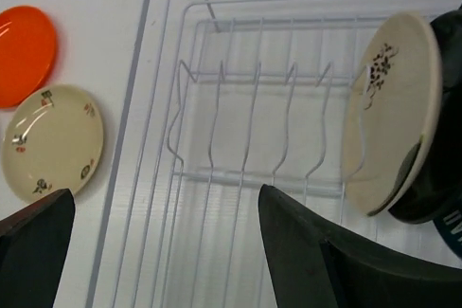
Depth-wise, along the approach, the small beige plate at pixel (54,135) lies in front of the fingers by 232 mm.
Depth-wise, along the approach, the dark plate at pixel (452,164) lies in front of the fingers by 45 mm.
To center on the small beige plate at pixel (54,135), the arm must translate left.
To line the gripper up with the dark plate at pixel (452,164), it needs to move 160 mm to the right.
